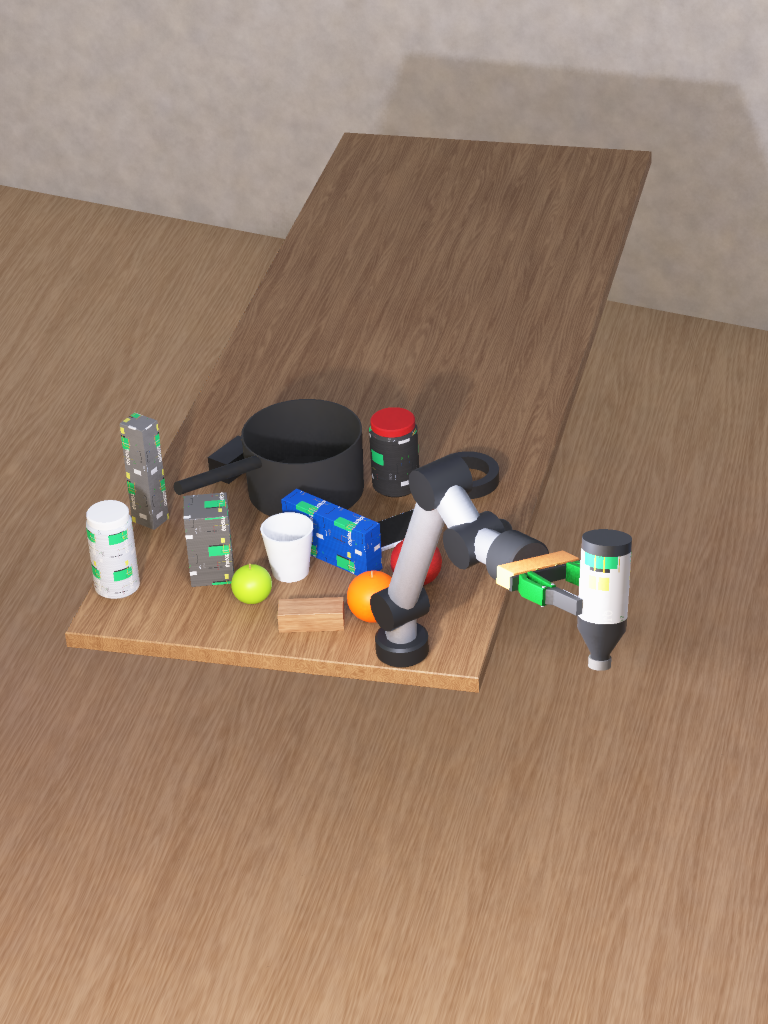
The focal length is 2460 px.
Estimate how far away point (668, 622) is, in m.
5.213
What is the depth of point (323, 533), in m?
3.914
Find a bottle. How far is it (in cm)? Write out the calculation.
Location: (604, 592)
Opposite edges: (599, 670), (607, 529)
Apparent size = √((607 − 599)² + (670 − 529)²) = 141 px
True size ≈ 18.8 cm
Depth = focal length × true size ÷ apparent size = 2460 × 18.8 ÷ 141 = 328.0 cm
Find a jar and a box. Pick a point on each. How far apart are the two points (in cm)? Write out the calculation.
Jar: pixel (393, 450), depth ≈ 402.8 cm
Box: pixel (144, 470), depth ≈ 398.0 cm
Difference in the image plane ≈ 40.5 cm
Depth difference = 402.8 − 398.0 = 4.8 cm
Straight-line distance = √(difference in the image plane² + depth difference²) = √(40.5² + 4.8²) = 40.8 cm
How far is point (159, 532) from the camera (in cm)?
403.7
